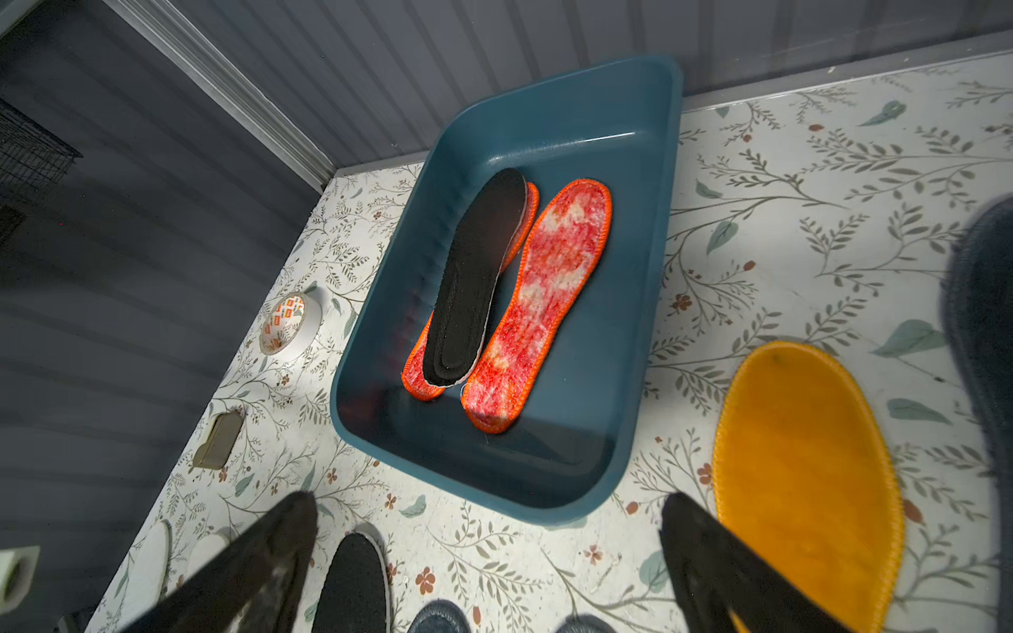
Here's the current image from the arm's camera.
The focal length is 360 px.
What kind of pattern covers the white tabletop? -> Leafy sprigs and small flowers
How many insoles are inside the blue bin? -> Three
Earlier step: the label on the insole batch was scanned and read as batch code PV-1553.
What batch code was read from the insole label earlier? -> The batch code was PV-1553.
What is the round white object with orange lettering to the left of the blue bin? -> It is a roll of tape.
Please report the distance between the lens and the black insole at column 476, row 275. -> Its depth is about 35.2 centimeters.
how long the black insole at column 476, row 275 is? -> I'd say 23.1 centimeters.
